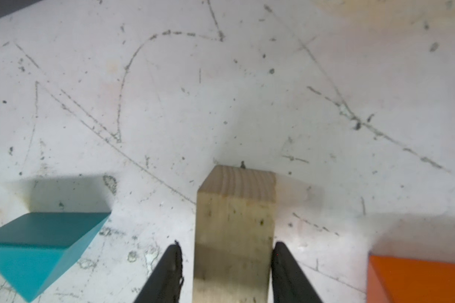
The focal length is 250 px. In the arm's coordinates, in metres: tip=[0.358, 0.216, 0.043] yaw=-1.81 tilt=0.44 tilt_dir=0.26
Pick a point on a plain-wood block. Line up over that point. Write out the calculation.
Plain-wood block: at (235, 244)
Spot straight below the gripper: (224, 258)
Gap right in the image ≈ 0.004 m
Gap up in the image ≈ 0.007 m
Image right, in the arm's axes = (cos(yaw), sin(yaw)) = (cos(-1.81), sin(-1.81)) = (-0.237, -0.972)
Image up, in the arm's axes = (-sin(yaw), cos(yaw)) = (0.972, -0.237)
Move = gap right × image right + gap up × image up = 0.004 × (-0.237, -0.972) + 0.007 × (0.972, -0.237) = (0.006, -0.006) m
Target = tip + move = (0.358, 0.216) + (0.006, -0.006) = (0.364, 0.210) m
Length of the move = √(0.006² + (-0.006)²) = 0.008 m
Lined up to begin with (within 0.02 m)? 0.008 < 0.02, so yes
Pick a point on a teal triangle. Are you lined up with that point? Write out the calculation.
Teal triangle: at (40, 248)
Spot straight below the gripper: (224, 258)
Gap right in the image ≈ -0.084 m
Gap up in the image ≈ -0.006 m (measured in the arm's xy plane; from this camera angle, the point appears above the landing spot)
Image right, in the arm's axes = (cos(yaw), sin(yaw)) = (cos(-1.81), sin(-1.81)) = (-0.237, -0.972)
Image up, in the arm's axes = (-sin(yaw), cos(yaw)) = (0.972, -0.237)
Move = gap right × image right + gap up × image up = -0.084 × (-0.237, -0.972) + (-0.006) × (0.972, -0.237) = (0.014, 0.083) m
Target = tip + move = (0.358, 0.216) + (0.014, 0.083) = (0.372, 0.299) m
Length of the move = √(0.014² + 0.083²) = 0.084 m
Lined up (within 0.02 m)? 0.084 ≥ 0.02, so no
